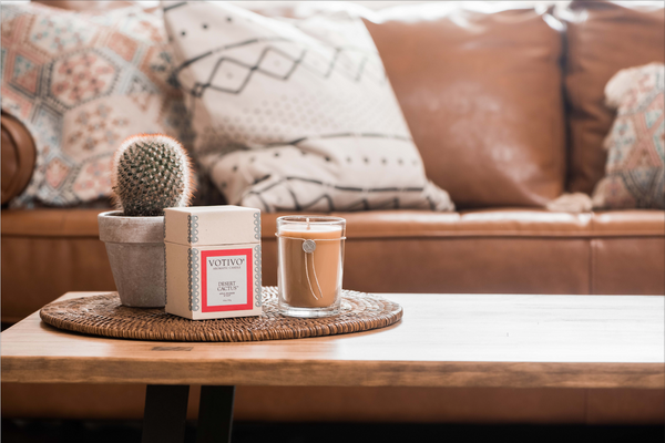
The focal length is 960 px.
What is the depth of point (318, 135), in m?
1.727
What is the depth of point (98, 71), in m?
1.839
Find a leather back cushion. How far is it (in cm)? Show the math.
Position in the image: (480, 100)
Edge pixels: (420, 4), (544, 202)
Apparent span = sqrt((544 - 420)^2 + (202 - 4)^2) = 234 px
Physical span ≈ 50.2 cm
Distance = focal length * physical span / apparent span = 960 * 50.2 / 234 = 205.9 cm
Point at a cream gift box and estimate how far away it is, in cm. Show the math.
Position in the image: (213, 261)
Edge pixels: (210, 206), (216, 317)
Apparent span = sqrt((216 - 210)^2 + (317 - 206)^2) = 111 px
Physical span ≈ 11.5 cm
Distance = focal length * physical span / apparent span = 960 * 11.5 / 111 = 99.5 cm
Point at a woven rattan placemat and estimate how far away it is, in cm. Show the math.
Position in the image: (216, 330)
Edge pixels: (43, 320), (399, 317)
Apparent span = sqrt((399 - 43)^2 + (320 - 317)^2) = 356 px
Physical span ≈ 36.4 cm
Distance = focal length * physical span / apparent span = 960 * 36.4 / 356 = 98.2 cm
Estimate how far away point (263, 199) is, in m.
1.647
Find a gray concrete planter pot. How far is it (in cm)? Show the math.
Position in the image: (135, 257)
Edge pixels: (121, 212), (151, 307)
Apparent span = sqrt((151 - 121)^2 + (307 - 212)^2) = 100 px
Physical span ≈ 10.9 cm
Distance = focal length * physical span / apparent span = 960 * 10.9 / 100 = 104.6 cm
